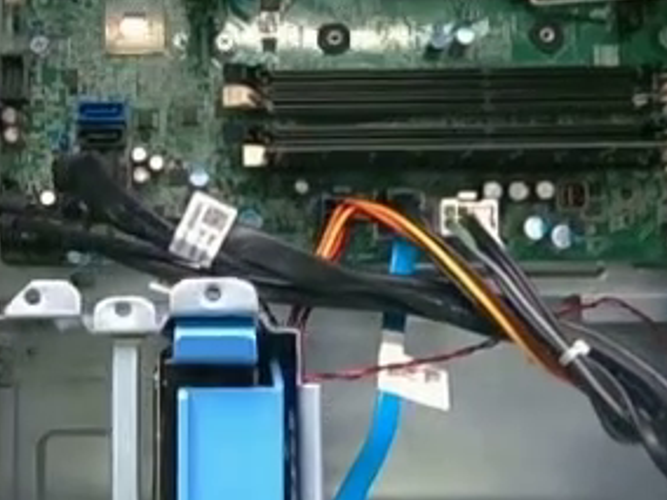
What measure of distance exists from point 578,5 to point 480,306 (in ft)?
0.42

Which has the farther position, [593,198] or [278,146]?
[593,198]

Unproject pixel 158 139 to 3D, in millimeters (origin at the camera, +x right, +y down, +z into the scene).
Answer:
(-62, -39, 324)

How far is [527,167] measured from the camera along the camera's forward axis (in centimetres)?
33.5

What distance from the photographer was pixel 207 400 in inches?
7.20

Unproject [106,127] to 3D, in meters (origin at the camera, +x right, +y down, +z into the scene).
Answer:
(-0.078, -0.042, 0.316)

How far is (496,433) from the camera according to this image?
35.2cm

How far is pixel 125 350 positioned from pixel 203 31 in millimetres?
175

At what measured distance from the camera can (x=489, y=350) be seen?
0.35 m

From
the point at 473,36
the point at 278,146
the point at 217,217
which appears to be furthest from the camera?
the point at 473,36

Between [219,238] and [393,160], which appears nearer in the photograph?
[219,238]

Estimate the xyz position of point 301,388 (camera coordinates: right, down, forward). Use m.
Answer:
(-0.007, 0.029, 0.195)

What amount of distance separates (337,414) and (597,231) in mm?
111

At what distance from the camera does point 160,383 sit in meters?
0.19

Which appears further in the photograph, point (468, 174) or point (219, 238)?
point (468, 174)

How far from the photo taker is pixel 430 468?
0.35 metres

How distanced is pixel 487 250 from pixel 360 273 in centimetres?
4.4

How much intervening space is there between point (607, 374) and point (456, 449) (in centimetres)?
8.5

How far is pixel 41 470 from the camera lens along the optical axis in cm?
32.5

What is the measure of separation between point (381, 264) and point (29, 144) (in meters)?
0.13

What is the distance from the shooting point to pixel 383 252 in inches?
11.89

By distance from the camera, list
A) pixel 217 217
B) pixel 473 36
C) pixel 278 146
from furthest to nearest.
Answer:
pixel 473 36 > pixel 278 146 > pixel 217 217

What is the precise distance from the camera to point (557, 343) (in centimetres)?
27.8
